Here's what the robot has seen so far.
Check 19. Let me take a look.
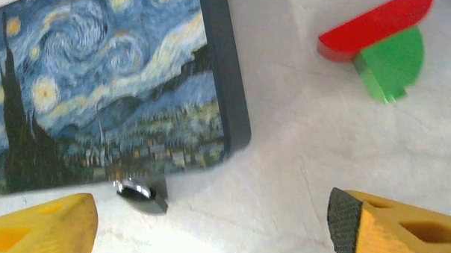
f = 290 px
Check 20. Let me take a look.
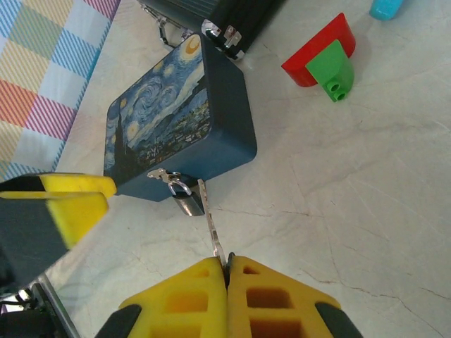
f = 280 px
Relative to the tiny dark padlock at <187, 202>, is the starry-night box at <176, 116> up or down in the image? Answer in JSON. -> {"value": "up"}
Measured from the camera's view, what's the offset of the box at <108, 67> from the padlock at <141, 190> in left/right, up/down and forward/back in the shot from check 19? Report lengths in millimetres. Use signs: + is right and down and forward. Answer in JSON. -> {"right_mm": -11, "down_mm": -82, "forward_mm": -33}
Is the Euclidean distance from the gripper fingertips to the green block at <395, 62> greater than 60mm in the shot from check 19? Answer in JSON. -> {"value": true}
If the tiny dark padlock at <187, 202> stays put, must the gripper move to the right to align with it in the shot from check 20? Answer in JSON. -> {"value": false}
